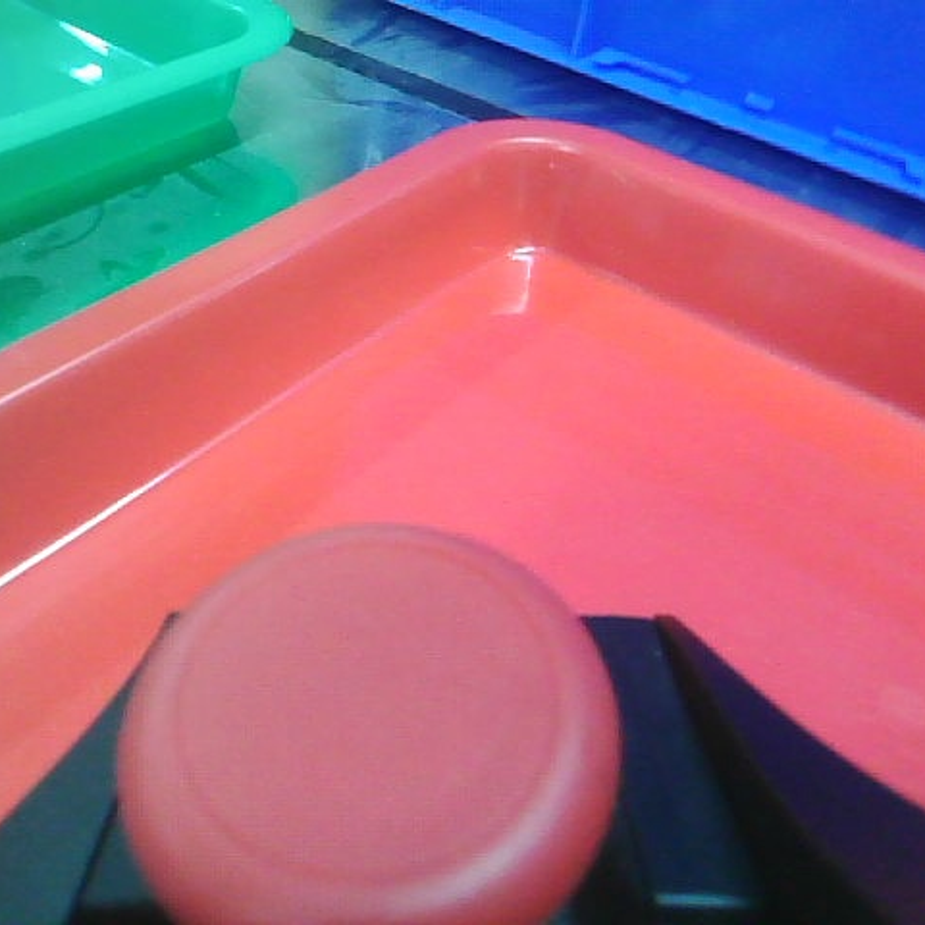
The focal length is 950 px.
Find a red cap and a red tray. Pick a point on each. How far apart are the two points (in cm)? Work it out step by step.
Red cap: pixel (370, 723), depth ~ 6.8 cm
Red tray: pixel (677, 442), depth ~ 21.7 cm
Gap in the image plane ~ 6.4 cm
Depth gap = 21.7 - 6.8 = 14.9 cm
Straight-line distance = sqrt(gap in the image plane**2 + depth gap**2) = sqrt(6.4**2 + 14.9**2) = 16.2 cm
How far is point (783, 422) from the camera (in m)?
0.223
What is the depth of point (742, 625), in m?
0.182
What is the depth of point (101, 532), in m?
0.187
